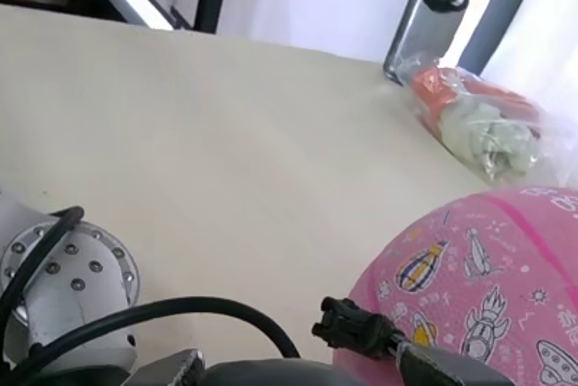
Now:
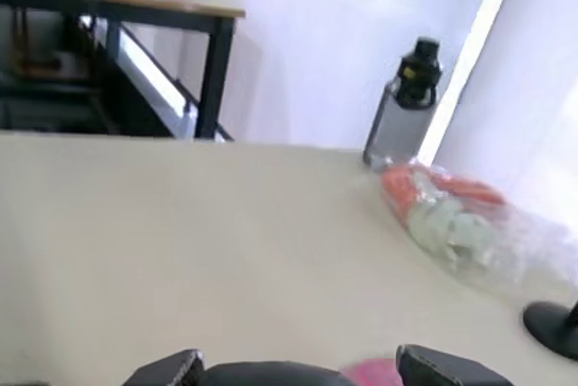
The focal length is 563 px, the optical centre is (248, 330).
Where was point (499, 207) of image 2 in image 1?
[537, 117]
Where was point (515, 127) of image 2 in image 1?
[546, 41]
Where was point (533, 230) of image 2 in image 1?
[575, 140]
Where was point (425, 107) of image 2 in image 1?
[457, 8]
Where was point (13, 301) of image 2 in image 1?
[14, 168]
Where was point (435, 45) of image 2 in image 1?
out of view
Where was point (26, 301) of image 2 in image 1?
[30, 169]
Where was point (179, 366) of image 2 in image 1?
on the gripper
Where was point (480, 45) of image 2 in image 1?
out of view
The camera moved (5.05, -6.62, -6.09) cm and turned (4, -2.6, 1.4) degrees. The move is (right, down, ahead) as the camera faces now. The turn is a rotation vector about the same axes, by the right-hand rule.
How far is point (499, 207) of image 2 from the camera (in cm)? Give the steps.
In image 1: (537, 117)
Lens distortion: small
With the camera's turn undone = (537, 117) rotated by (-4, 2.6, -1.4) degrees = (558, 149)
Parallax in x = 558 - 499 = 59 px
Pixels from centre = 558 - 248 = 310 px
Depth = (focal length * move right - pixels from centre * move ahead) / parallax = (563 * 5.05 - 310 * (-6.09)) / 59 = (2843.15 - (-1887.9)) / 59 = 4731.05 / 59 = 80.2 cm
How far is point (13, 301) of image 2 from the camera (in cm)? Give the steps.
In image 1: (14, 168)
Lens distortion: small
With the camera's turn undone = (14, 168) rotated by (-4, 2.6, -1.4) degrees = (44, 217)
Parallax in y = 217 - 301 = -84 px
Pixels from centre = 217 - 330 = -113 px
Depth = (focal length * move down - pixels from centre * move ahead) / parallax = (563 * (-6.62) - (-113) * (-6.09)) / (-84) = (-3727.06 - 688.17) / (-84) = -4415.23 / (-84) = 52.6 cm
